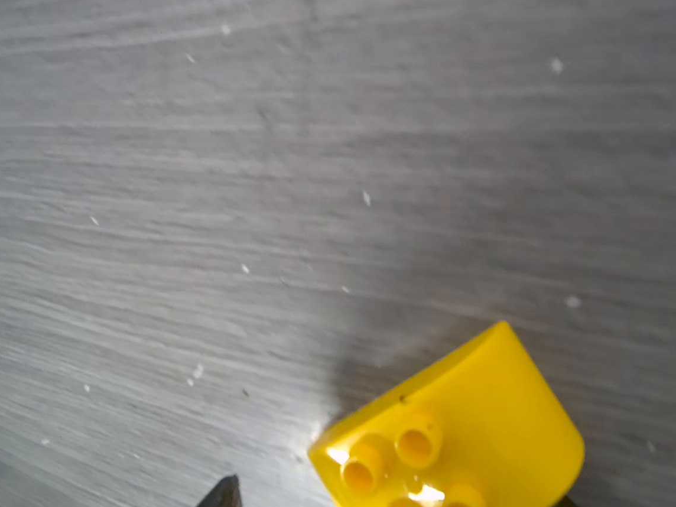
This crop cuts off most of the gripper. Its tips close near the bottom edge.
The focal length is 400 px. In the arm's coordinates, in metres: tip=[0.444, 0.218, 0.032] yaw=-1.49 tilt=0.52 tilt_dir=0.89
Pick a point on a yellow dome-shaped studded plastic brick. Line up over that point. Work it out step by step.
Yellow dome-shaped studded plastic brick: pixel (449, 463)
Spot straight below the gripper: (396, 494)
Offset right in the picture ~ 0.015 m
Offset up in the picture ~ 0.014 m
Picture right, in the arm's axes = (cos(yaw), sin(yaw)) = (cos(-1.49), sin(-1.49)) = (0.081, -0.997)
Picture up, in the arm's axes = (-sin(yaw), cos(yaw)) = (0.997, 0.081)
Move = offset right * picture right + offset up * picture up = 0.015 * (0.081, -0.997) + 0.014 * (0.997, 0.081) = (0.015, -0.014) m
New position = tip + move = (0.444, 0.218) + (0.015, -0.014) = (0.459, 0.204) m
Distance to move = sqrt(0.015**2 + (-0.014)**2) = 0.021 m
Already lined up (within 0.02 m)? 0.021 >= 0.02, so no
